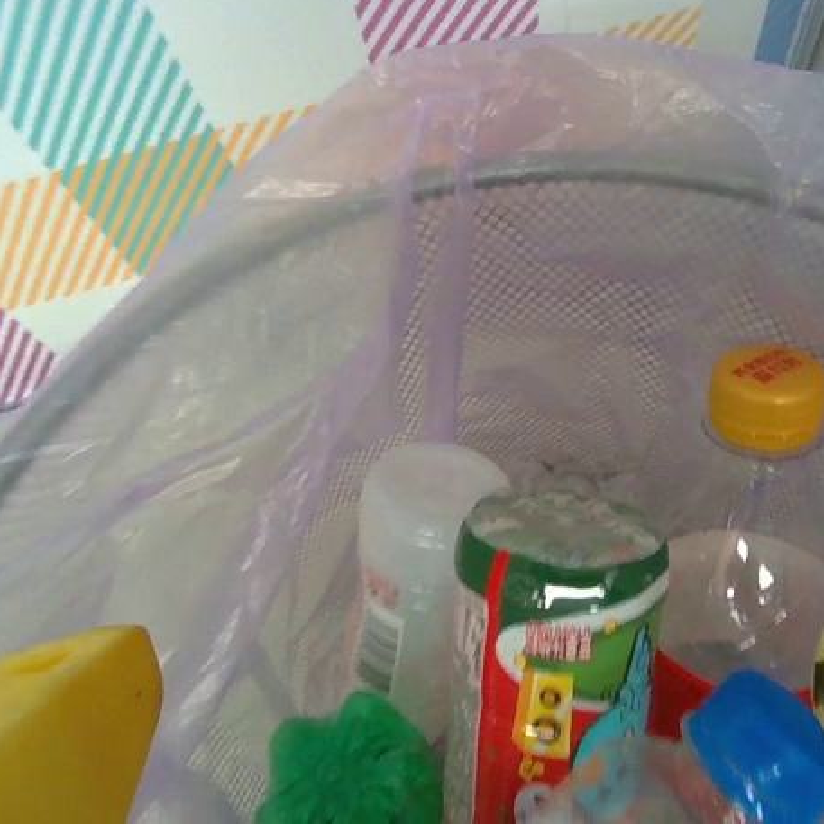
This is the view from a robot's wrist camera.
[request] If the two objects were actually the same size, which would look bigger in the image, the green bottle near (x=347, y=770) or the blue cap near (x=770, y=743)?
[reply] the blue cap
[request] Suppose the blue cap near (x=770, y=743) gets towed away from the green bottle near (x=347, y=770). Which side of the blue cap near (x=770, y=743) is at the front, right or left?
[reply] right
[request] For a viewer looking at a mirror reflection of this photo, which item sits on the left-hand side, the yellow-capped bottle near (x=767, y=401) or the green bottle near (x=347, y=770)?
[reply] the yellow-capped bottle
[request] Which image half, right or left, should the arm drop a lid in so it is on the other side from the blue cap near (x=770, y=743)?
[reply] left
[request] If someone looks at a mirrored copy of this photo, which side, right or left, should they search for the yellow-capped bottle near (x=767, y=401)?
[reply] left
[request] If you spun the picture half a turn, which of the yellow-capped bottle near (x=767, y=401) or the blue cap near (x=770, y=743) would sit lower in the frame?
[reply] the yellow-capped bottle
